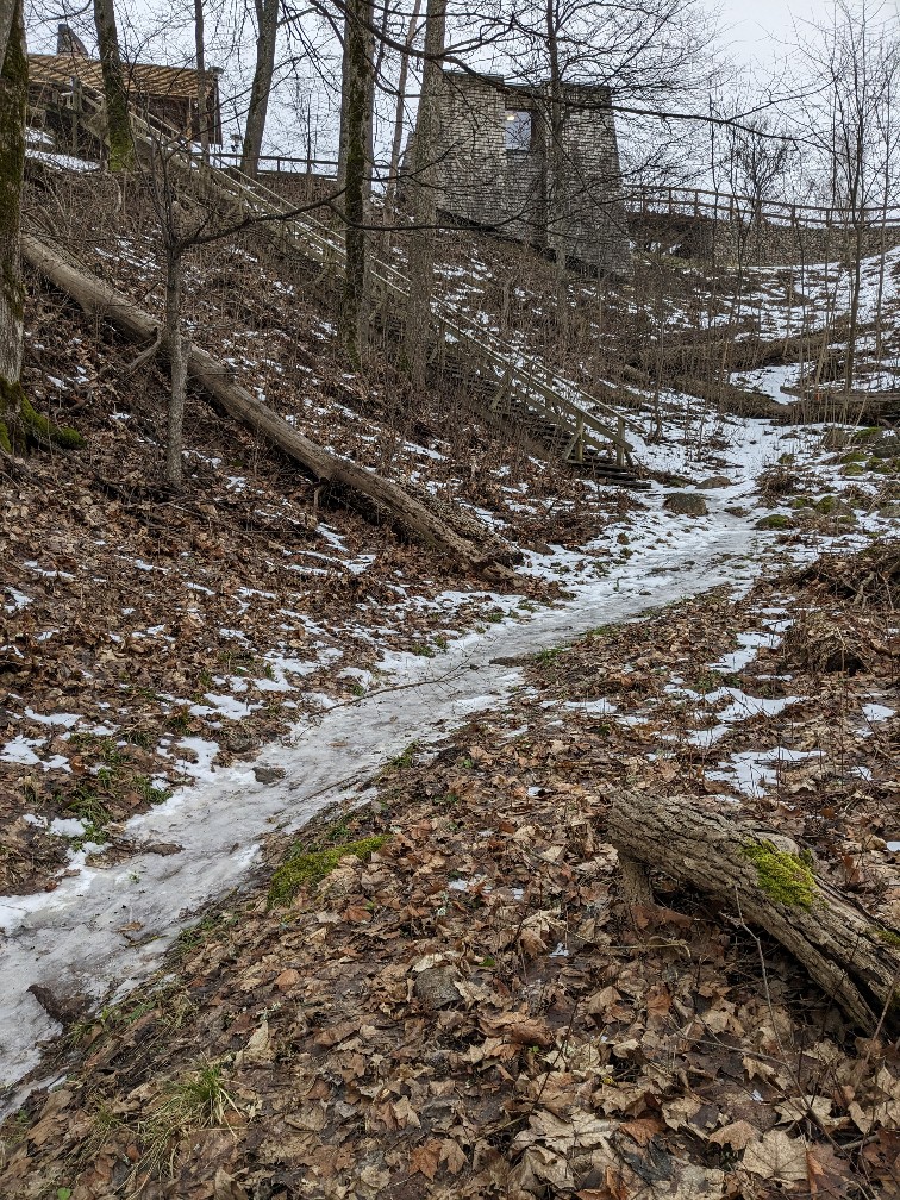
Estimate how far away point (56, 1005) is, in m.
3.756
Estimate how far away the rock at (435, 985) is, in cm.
323.6
